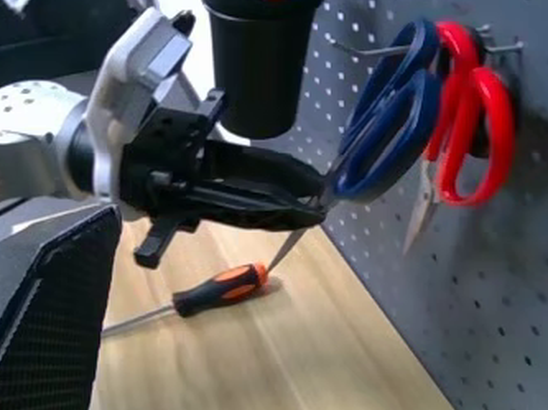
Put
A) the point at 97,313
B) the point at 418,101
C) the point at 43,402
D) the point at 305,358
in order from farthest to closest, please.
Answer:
the point at 305,358 > the point at 418,101 > the point at 97,313 > the point at 43,402

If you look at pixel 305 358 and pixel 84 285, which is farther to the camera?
pixel 305 358

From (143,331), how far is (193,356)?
0.053 meters

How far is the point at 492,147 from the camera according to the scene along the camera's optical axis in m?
0.302

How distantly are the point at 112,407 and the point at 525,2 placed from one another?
1.279 feet

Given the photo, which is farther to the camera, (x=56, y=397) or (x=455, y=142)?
(x=455, y=142)

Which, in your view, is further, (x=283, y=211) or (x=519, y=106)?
(x=283, y=211)

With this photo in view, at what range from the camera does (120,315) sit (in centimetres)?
56.4

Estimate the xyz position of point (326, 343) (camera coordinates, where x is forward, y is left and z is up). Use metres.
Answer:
(0.519, -0.042, -0.109)

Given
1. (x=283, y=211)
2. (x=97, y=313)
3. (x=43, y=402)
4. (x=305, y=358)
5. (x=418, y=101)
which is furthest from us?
(x=305, y=358)

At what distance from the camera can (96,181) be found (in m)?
0.361

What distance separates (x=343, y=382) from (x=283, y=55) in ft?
0.798

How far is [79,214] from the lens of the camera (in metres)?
0.095

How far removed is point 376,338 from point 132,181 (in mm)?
255

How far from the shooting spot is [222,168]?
0.381 meters

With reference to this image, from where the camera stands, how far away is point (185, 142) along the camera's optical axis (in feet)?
1.203

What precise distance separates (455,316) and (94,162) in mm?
249

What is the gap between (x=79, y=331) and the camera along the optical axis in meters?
0.086

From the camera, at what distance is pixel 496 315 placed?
0.378m

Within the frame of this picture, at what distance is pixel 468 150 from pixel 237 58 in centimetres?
17.3

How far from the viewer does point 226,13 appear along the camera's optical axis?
404 mm

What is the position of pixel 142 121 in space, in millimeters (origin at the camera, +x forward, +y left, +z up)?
(360, 73, 47)

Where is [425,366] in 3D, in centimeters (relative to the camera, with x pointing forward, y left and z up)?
(49.2, -11.4, -12.1)
